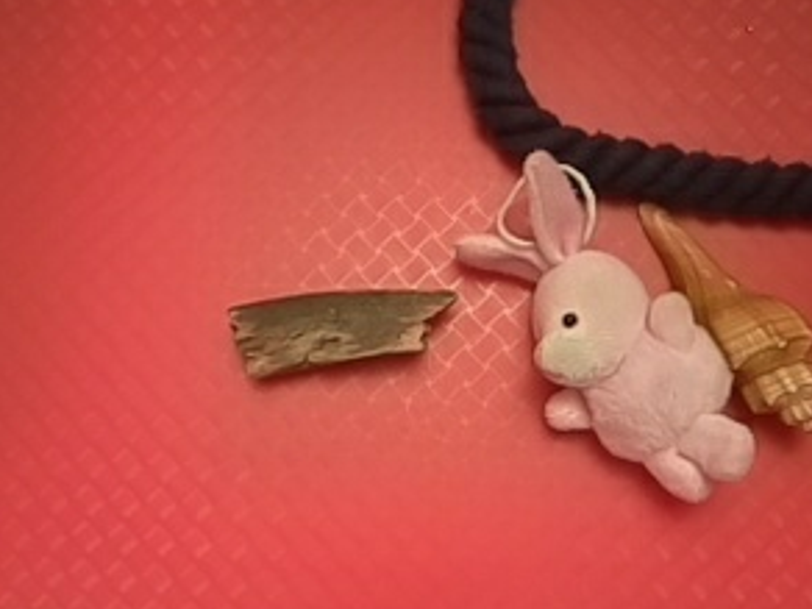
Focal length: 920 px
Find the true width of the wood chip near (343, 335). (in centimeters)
2 cm
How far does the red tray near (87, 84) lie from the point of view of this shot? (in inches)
12 in
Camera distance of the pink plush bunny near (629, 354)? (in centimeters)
26 cm
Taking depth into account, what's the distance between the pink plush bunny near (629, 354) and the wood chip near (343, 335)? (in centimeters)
8 cm
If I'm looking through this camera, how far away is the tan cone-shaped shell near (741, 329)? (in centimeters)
26 cm
